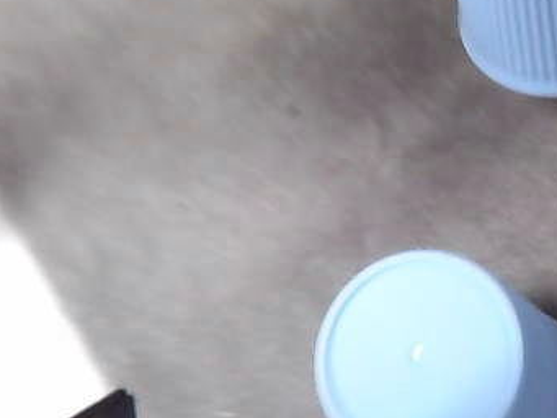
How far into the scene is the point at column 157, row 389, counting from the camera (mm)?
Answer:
About 342 millimeters
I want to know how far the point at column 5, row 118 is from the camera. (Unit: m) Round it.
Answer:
About 0.46 meters
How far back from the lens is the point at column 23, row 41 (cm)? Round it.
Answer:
About 47 centimeters
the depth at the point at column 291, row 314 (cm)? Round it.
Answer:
About 33 centimeters
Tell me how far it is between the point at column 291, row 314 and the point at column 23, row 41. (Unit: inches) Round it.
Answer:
About 10 inches
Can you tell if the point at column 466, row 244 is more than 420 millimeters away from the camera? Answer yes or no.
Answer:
No
